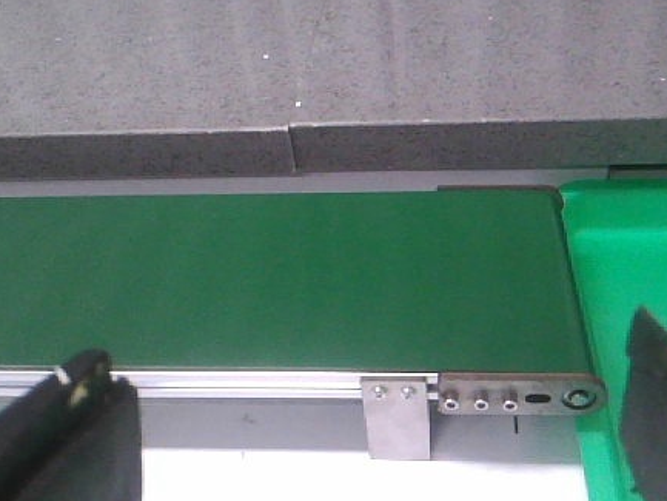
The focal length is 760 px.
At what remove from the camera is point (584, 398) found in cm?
37.5

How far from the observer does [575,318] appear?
1.318 ft

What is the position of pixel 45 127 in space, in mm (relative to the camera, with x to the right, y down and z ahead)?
(-208, -90, 555)

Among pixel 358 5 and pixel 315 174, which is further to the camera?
pixel 358 5

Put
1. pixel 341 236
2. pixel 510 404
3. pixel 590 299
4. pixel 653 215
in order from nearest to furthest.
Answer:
1. pixel 510 404
2. pixel 341 236
3. pixel 590 299
4. pixel 653 215

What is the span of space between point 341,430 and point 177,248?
0.15 metres

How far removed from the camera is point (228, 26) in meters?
0.66

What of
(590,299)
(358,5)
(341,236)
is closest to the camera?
(341,236)

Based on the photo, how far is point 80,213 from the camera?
0.51m

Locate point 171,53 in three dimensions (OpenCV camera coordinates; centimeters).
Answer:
(-13.6, -16.5, 63.1)

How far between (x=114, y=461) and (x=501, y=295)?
0.33 metres

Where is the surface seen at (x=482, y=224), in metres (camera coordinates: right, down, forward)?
(0.092, -0.016, 0.462)

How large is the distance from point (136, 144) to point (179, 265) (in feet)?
0.41

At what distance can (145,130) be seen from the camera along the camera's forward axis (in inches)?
21.24

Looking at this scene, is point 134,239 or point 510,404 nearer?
point 510,404

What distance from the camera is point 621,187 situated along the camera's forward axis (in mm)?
535

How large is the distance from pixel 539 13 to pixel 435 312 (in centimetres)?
34.1

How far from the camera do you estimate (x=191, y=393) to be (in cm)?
40.6

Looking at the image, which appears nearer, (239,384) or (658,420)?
(658,420)

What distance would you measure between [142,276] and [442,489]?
0.687 feet

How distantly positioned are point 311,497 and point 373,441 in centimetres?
4.4

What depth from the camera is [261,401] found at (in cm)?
40.6

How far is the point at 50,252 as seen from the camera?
485 millimetres
